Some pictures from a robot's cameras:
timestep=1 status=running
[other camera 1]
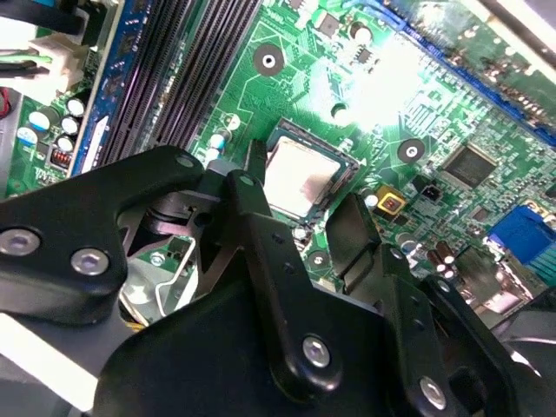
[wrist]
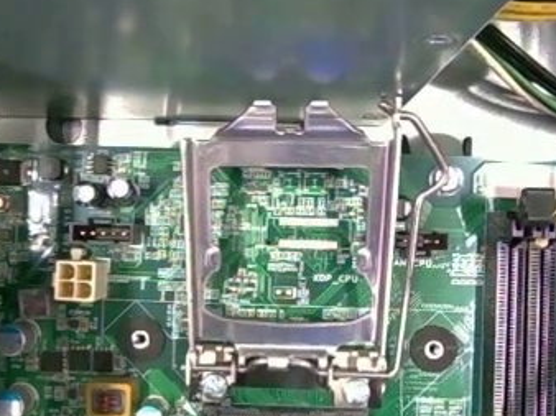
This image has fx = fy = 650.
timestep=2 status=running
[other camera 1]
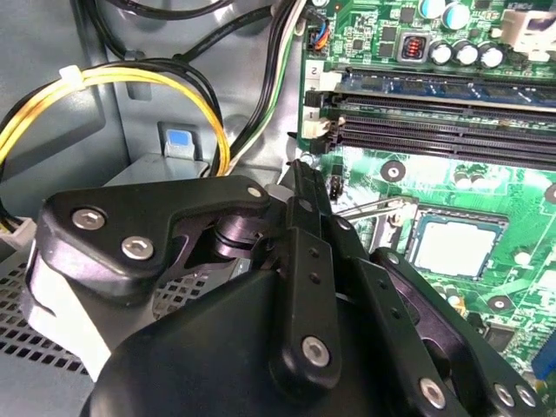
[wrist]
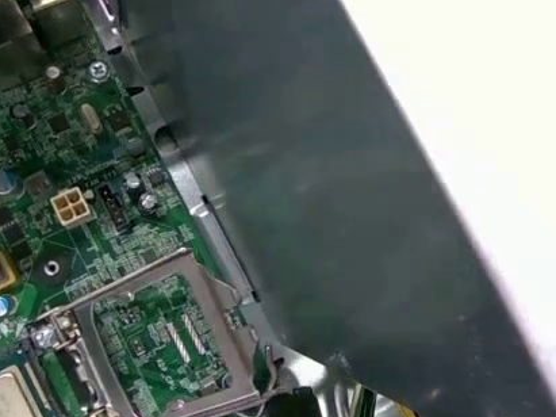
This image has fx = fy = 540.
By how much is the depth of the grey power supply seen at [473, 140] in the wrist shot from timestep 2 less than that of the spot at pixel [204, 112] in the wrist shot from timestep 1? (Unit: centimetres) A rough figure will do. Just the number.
11

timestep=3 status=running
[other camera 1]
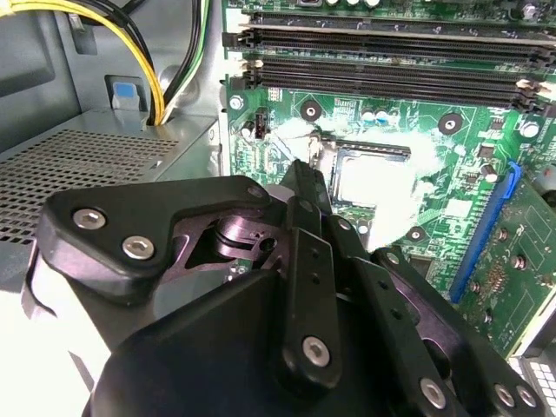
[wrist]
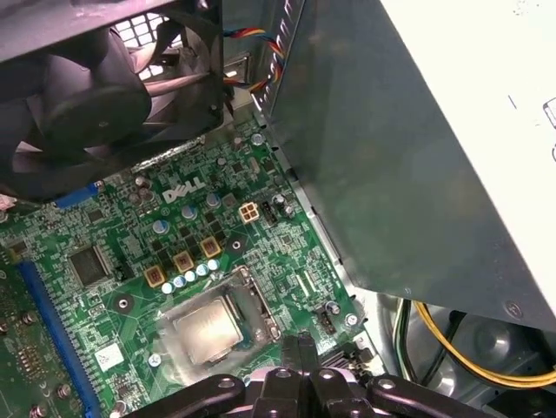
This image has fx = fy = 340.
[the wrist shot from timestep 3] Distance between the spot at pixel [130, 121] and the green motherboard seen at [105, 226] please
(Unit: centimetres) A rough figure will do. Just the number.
10

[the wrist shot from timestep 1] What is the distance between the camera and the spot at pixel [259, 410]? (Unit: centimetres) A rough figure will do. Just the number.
16

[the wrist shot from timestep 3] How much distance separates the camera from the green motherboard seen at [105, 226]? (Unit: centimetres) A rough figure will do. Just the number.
21

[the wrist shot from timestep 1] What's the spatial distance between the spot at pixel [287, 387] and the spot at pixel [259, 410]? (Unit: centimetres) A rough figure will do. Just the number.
1

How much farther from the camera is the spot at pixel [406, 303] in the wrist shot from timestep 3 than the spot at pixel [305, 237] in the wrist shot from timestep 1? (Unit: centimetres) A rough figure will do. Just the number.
5

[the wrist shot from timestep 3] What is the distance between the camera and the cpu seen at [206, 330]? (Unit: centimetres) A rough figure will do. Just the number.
20

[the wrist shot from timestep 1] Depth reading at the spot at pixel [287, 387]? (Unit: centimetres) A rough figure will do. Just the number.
16

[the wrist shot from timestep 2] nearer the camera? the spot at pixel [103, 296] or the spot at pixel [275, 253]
spot at pixel [275, 253]

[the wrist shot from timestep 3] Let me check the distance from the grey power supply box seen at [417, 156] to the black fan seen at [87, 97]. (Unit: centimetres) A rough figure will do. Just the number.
11

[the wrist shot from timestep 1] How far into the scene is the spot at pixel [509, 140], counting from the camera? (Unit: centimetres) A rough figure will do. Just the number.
18

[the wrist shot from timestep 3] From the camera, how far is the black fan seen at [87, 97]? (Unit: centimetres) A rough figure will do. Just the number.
11

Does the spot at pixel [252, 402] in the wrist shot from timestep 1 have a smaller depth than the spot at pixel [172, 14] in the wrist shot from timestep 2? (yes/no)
No.

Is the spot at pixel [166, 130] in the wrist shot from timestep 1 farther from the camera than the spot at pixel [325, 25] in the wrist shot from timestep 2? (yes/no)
Yes.

